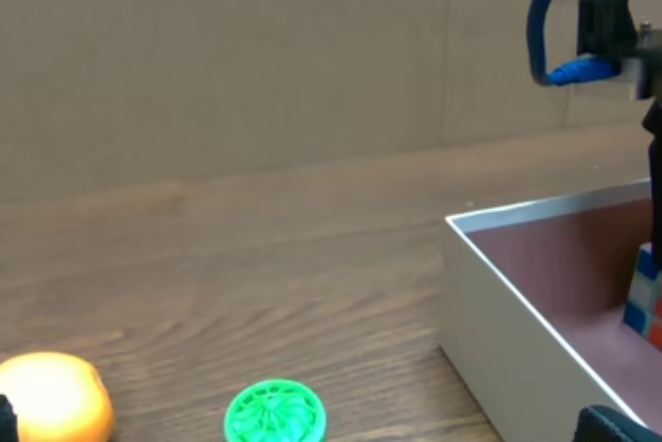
**If a robot asked for the rightmost of the orange toy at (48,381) and the green round cap at (274,414) picked the orange toy, did it make a mistake?
a. no
b. yes**
b. yes

**Which direction, left or right, would the green round cap at (274,414) need to go to end up on the other side of the orange toy as seen by the camera?
a. left
b. right**
a. left

**One statement says the box at (538,344) is right of the image centre; another says it is left. Which should be rejected, the first or the second?
a. the second
b. the first**
a. the second

